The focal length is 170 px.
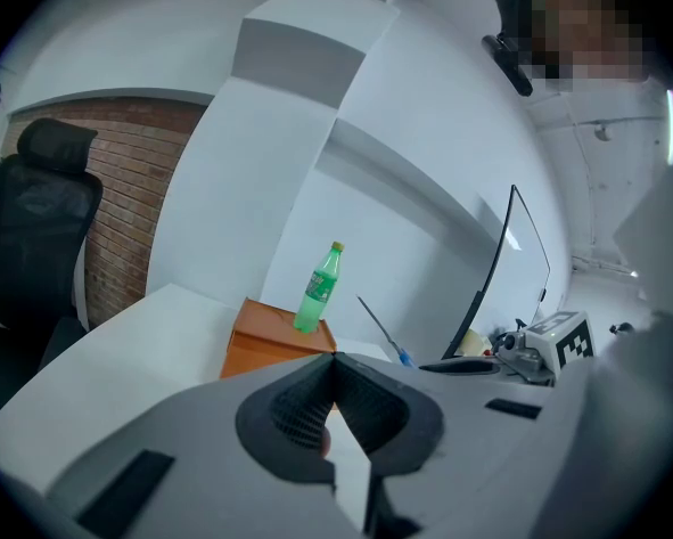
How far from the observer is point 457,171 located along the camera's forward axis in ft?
2.064

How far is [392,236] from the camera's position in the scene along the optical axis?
2.554 feet

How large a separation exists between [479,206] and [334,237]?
760mm

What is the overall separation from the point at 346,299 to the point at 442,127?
90.8cm

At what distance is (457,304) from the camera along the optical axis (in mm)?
1006

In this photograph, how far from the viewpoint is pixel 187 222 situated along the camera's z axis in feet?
1.334

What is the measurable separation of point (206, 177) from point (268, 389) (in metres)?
0.585

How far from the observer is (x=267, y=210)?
0.460 m

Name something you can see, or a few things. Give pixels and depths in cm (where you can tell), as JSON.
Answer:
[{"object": "box", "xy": [262, 335], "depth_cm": 32.8}, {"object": "scissors", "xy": [378, 328]}, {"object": "bottle", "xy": [322, 286], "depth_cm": 39.2}]

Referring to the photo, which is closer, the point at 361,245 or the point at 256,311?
the point at 256,311

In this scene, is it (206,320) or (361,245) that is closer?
(206,320)

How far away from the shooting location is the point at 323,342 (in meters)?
0.407

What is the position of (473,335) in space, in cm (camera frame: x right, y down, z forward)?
(60.0, 28.6, 61.4)

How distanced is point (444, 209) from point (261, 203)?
33.99 inches

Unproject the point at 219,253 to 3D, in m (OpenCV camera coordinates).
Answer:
(-0.349, -0.049, 0.448)

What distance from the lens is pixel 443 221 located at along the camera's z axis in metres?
0.841

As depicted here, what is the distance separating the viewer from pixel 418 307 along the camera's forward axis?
916mm

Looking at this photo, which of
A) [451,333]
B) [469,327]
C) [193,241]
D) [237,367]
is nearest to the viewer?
[237,367]
